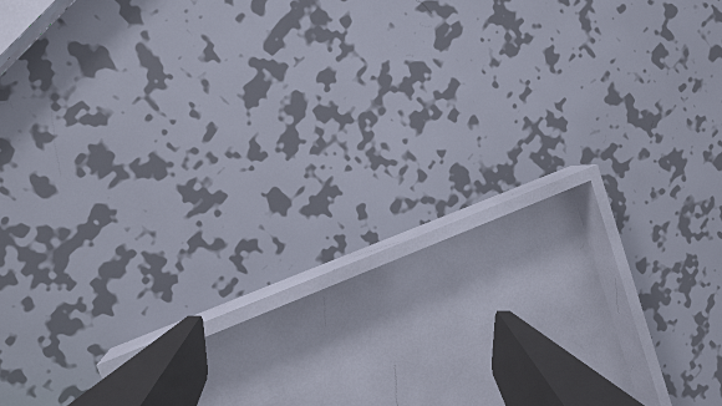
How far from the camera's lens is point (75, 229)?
0.162 meters

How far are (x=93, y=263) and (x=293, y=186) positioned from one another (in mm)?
70

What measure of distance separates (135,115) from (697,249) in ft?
0.753

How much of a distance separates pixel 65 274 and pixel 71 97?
5.8 centimetres

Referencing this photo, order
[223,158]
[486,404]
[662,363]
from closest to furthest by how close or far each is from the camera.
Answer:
1. [223,158]
2. [486,404]
3. [662,363]

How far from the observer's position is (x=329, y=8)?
0.177 metres

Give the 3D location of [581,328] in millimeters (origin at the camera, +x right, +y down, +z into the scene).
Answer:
(88, 50, 200)

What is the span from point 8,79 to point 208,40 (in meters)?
0.063

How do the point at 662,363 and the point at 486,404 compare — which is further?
the point at 662,363

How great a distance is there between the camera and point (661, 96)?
208 mm

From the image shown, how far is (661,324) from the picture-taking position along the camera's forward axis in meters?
0.212

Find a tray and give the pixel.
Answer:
(432, 315)

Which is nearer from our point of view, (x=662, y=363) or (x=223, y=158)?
(x=223, y=158)

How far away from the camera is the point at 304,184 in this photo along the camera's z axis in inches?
6.99

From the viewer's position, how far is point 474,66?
0.623ft

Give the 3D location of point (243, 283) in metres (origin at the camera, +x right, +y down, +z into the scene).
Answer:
(-0.041, 0.028, 0.174)

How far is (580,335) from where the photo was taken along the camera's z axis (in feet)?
0.657

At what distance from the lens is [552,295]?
0.197 metres
